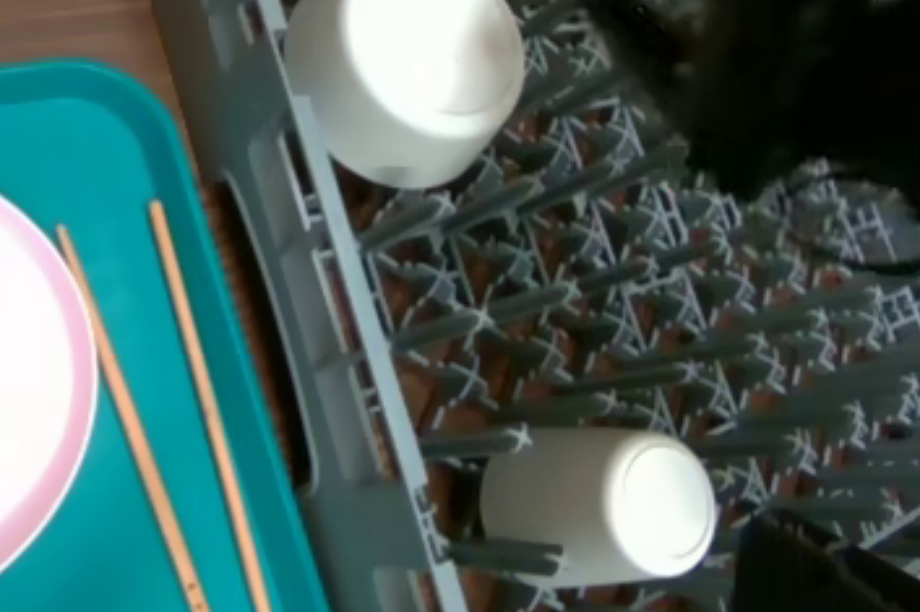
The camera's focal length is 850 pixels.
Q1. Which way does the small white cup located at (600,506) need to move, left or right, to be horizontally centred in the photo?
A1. left

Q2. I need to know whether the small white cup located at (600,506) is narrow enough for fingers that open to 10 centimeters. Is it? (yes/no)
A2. yes

